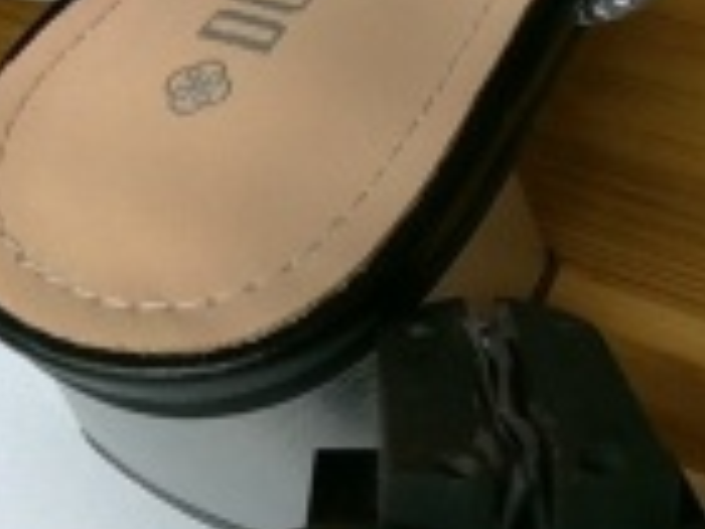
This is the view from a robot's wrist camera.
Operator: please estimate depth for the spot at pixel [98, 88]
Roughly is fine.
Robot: approx. 11 centimetres
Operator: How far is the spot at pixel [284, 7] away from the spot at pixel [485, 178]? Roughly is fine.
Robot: approx. 3 centimetres
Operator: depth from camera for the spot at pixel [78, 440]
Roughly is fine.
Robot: approx. 16 centimetres
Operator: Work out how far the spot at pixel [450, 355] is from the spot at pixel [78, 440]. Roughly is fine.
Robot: approx. 9 centimetres
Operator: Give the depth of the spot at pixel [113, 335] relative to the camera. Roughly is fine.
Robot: approx. 11 centimetres
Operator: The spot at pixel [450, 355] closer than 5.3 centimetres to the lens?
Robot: no
